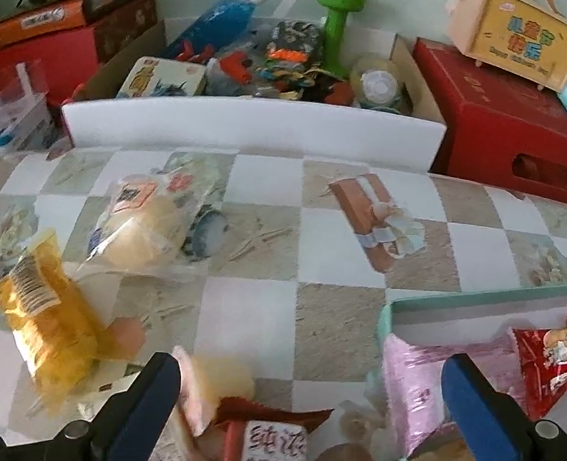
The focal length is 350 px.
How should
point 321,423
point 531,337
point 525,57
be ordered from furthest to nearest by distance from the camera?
point 525,57 → point 531,337 → point 321,423

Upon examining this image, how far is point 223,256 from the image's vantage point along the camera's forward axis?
0.803 ft

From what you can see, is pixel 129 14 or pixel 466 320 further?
pixel 129 14

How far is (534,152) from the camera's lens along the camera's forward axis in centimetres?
36.0

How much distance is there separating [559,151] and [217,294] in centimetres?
45.2

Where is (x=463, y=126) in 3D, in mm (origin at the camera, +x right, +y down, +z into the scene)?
(203, -124, 354)

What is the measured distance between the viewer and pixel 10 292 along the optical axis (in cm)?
16.1

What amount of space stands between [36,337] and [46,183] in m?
0.19

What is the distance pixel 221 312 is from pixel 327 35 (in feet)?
1.53

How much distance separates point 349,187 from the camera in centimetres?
29.3

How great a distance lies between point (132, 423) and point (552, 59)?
65.2cm

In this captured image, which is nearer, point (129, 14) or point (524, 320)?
point (524, 320)

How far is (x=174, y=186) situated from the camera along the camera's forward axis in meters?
0.22

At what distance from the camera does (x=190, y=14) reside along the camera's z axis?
52.4cm

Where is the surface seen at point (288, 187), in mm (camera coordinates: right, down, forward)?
(4, -35, 289)

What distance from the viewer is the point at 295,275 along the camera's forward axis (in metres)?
0.24

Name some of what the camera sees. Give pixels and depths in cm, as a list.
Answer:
- tray [511,306]: 21.1 cm

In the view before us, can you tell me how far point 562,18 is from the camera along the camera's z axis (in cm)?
33.4
